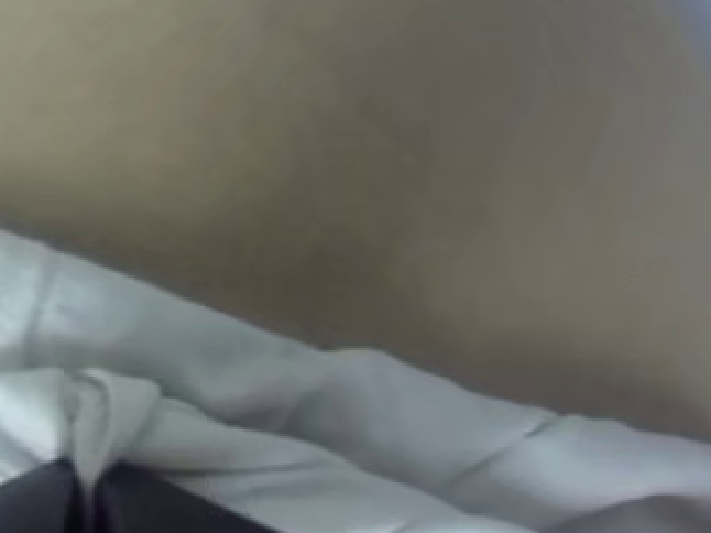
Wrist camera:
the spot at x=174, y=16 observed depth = 140 mm
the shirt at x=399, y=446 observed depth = 154 mm
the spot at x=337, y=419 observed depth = 146 mm
